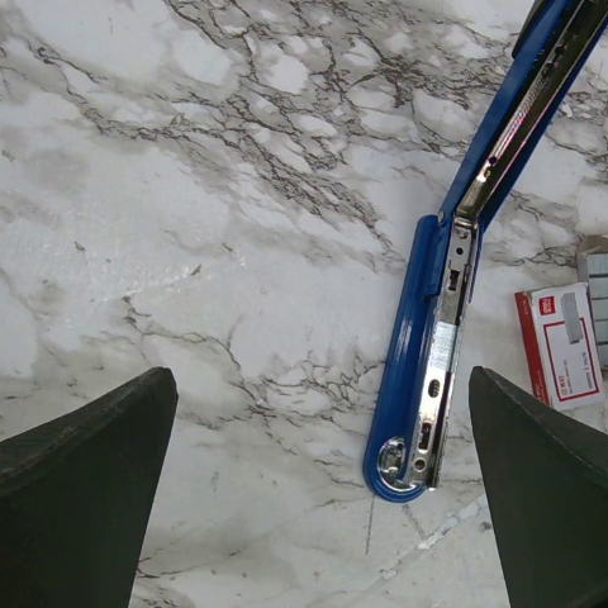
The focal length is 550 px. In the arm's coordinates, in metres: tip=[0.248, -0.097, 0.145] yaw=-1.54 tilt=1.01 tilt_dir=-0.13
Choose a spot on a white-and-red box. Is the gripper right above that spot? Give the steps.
White-and-red box: at (560, 345)
Going straight down, the gripper lands at: (265, 378)
Gap right in the image ≈ 0.160 m
Gap up in the image ≈ 0.016 m
Image right, in the arm's axes = (cos(yaw), sin(yaw)) = (cos(-1.54), sin(-1.54)) = (0.031, -1.000)
Image up, in the arm's axes = (-sin(yaw), cos(yaw)) = (1.000, 0.031)
Move = gap right × image right + gap up × image up = 0.160 × (0.031, -1.000) + 0.016 × (1.000, 0.031) = (0.021, -0.160) m
Goal = tip + move = (0.248, -0.097) + (0.021, -0.160) = (0.269, -0.257) m
Length of the move = √(0.021² + (-0.160)²) = 0.161 m
Lined up (within 0.02 m)? 0.161 ≥ 0.02, so no
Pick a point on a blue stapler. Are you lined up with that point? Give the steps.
Blue stapler: at (564, 28)
Going straight down, the gripper lands at: (265, 378)
Gap right in the image ≈ 0.110 m
Gap up in the image ≈ 0.143 m
Image right, in the arm's axes = (cos(yaw), sin(yaw)) = (cos(-1.54), sin(-1.54)) = (0.031, -1.000)
Image up, in the arm's axes = (-sin(yaw), cos(yaw)) = (1.000, 0.031)
Move = gap right × image right + gap up × image up = 0.110 × (0.031, -1.000) + 0.143 × (1.000, 0.031) = (0.146, -0.106) m
Goal = tip + move = (0.248, -0.097) + (0.146, -0.106) = (0.394, -0.203) m
Length of the move = √(0.146² + (-0.106)²) = 0.180 m
Lined up (within 0.02 m)? 0.180 ≥ 0.02, so no
